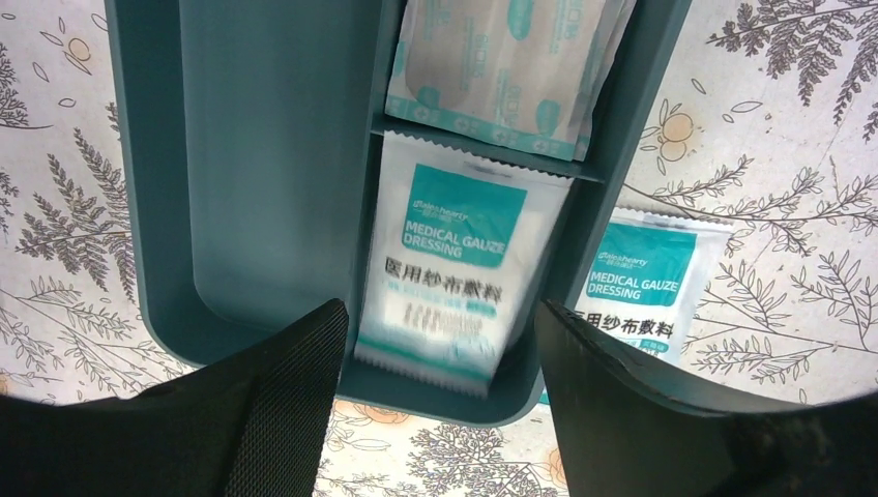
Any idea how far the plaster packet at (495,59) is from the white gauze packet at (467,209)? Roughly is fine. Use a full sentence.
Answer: A string stretched from the plaster packet at (495,59) to the white gauze packet at (467,209) would measure 0.05 m.
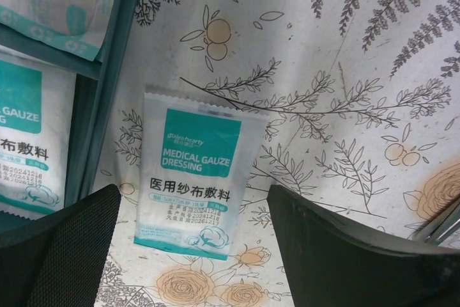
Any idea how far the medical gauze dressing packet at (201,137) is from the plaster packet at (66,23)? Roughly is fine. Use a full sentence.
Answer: A string stretched from the medical gauze dressing packet at (201,137) to the plaster packet at (66,23) would measure 0.07 m.
